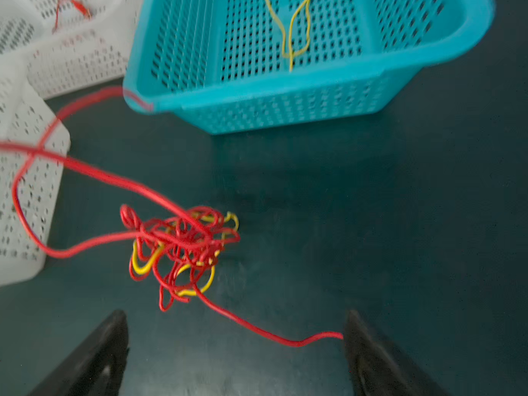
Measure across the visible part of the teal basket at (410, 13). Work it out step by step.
Physical size ~ 25.2 cm
Edges: (133, 44), (475, 44)
Size in the image = 475 - 133 = 342 px
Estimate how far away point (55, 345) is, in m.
0.27
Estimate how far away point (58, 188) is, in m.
0.34
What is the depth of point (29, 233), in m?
0.29
